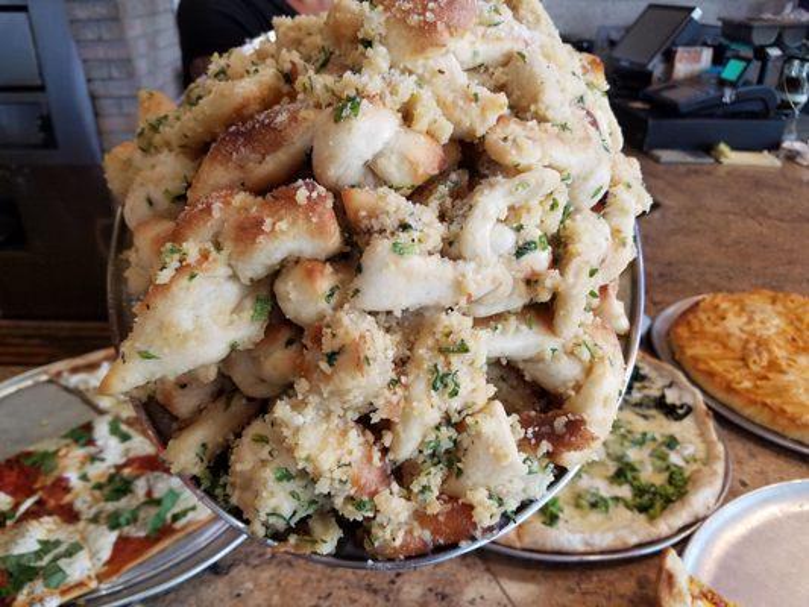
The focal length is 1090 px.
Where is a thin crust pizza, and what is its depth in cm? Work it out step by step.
Location: (638, 472)
Opposite edges: (559, 551), (703, 404)
Apparent span = sqrt((703 - 559)^2 + (551 - 404)^2) = 206 px
Actual span ≈ 17.8 cm
Distance = focal length * actual span / apparent span = 1090 * 17.8 / 206 = 94.2 cm
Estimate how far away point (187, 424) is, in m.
0.62
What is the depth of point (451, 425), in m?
0.59
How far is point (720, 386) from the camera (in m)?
1.02
